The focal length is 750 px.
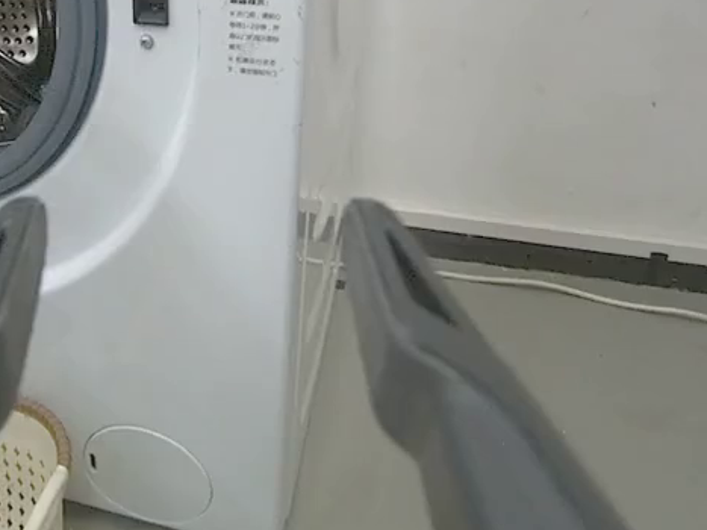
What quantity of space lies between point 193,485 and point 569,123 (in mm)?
637

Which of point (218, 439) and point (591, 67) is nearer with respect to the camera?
point (218, 439)

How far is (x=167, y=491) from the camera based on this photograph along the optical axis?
0.62m

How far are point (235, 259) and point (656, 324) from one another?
69.6 centimetres

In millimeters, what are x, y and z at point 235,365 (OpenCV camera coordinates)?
(-84, 71, 537)

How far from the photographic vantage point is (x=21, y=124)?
1.720ft

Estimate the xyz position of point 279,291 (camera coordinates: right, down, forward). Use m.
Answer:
(-0.049, 0.017, 0.497)

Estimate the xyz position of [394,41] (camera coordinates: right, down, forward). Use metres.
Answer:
(0.051, -0.280, 0.939)

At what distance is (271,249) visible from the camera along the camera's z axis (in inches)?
18.82

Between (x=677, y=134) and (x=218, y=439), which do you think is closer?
(x=218, y=439)

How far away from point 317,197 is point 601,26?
0.53 meters

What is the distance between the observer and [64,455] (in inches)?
21.40

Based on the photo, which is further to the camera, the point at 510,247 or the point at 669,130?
the point at 510,247

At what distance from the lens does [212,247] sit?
19.04 inches

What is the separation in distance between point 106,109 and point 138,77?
3.4cm

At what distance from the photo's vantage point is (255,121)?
431 mm

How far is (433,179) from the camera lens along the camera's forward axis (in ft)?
3.39

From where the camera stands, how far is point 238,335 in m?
0.52

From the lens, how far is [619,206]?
1.03 m

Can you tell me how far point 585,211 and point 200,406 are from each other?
644 millimetres

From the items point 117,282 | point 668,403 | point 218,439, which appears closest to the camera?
point 117,282

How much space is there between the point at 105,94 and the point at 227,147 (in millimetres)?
93

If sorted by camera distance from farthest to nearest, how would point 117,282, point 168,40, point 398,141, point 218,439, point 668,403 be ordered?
point 398,141
point 668,403
point 218,439
point 117,282
point 168,40
